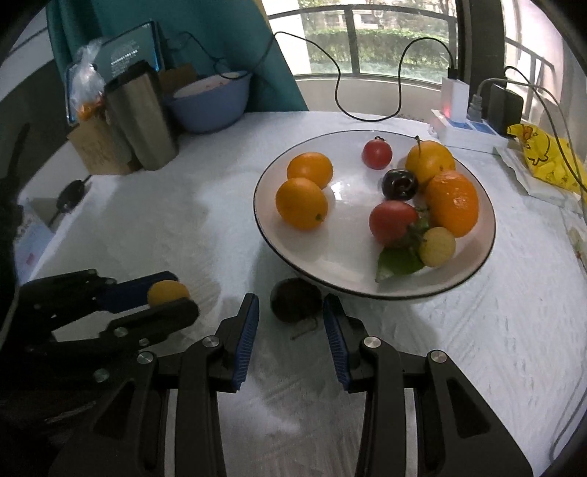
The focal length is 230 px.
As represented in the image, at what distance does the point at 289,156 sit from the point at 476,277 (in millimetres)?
177

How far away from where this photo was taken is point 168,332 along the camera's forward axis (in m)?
0.101

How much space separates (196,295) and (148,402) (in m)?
0.107

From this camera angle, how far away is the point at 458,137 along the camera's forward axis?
0.666 feet

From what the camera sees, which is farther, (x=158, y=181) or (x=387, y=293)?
(x=158, y=181)

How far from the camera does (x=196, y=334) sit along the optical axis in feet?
0.422

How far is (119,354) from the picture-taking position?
7.0 cm

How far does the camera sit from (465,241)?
116 millimetres

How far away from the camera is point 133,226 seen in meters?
0.213

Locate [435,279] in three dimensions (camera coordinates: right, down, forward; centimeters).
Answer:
(7.9, 2.2, 10.4)

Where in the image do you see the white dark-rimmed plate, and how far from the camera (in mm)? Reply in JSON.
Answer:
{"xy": [473, 257], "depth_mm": 98}

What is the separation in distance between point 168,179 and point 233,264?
7.30 inches

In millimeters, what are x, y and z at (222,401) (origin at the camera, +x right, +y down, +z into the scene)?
(-38, 91, 99)

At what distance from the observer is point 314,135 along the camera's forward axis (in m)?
0.267

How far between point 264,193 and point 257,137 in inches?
6.79

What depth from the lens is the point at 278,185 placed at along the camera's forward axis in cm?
17.4

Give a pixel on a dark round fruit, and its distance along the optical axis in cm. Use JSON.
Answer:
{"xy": [295, 299], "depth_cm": 11.4}

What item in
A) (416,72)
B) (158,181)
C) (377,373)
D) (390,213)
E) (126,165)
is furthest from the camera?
(416,72)

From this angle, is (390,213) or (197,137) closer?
(390,213)
